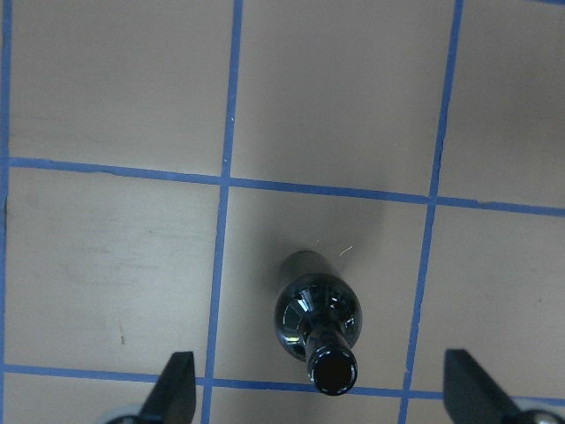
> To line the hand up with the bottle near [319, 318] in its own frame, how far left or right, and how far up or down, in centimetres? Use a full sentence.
The in-plane displacement from the gripper axis to the bottle near [319, 318] amounts to 1.3 centimetres to the right and 3.7 centimetres down.
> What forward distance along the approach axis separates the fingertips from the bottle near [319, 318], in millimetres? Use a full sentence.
Depth-wise, along the approach, the bottle near [319, 318] lies in front of the fingers by 146 millimetres.
